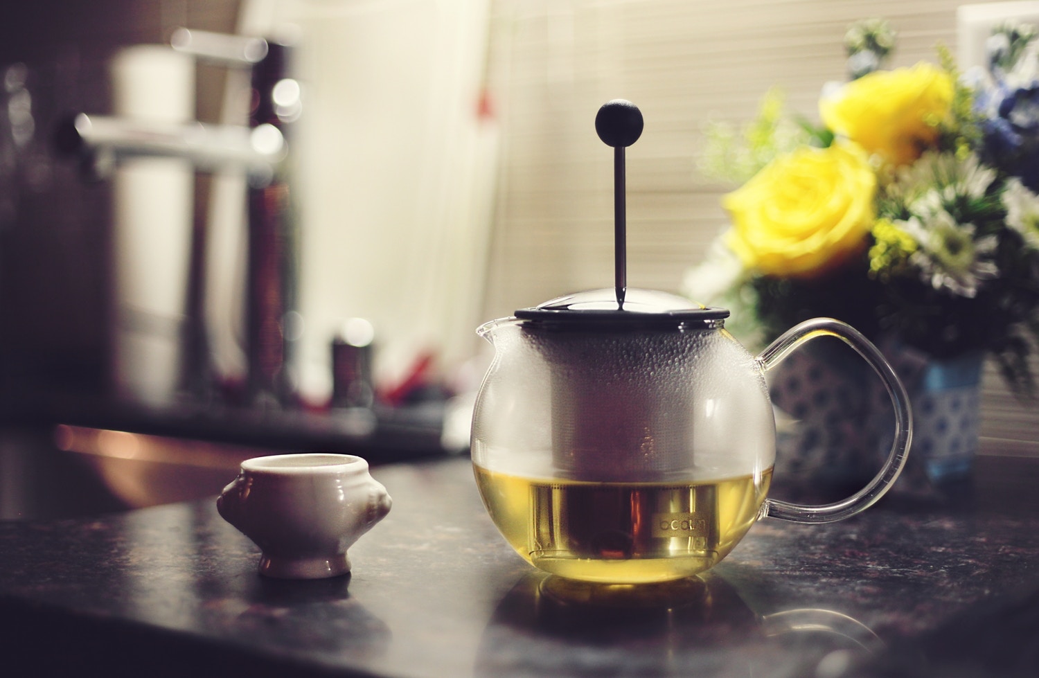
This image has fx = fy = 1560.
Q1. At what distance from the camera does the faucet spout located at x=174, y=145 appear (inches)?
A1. 49.8 in.

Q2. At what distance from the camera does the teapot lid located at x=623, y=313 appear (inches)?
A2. 25.9 in.

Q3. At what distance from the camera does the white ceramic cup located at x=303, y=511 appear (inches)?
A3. 26.8 in.

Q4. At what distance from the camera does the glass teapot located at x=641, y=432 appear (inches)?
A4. 25.4 in.

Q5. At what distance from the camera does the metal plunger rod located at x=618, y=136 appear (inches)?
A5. 26.9 in.

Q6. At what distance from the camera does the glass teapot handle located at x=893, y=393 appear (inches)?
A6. 27.5 in.

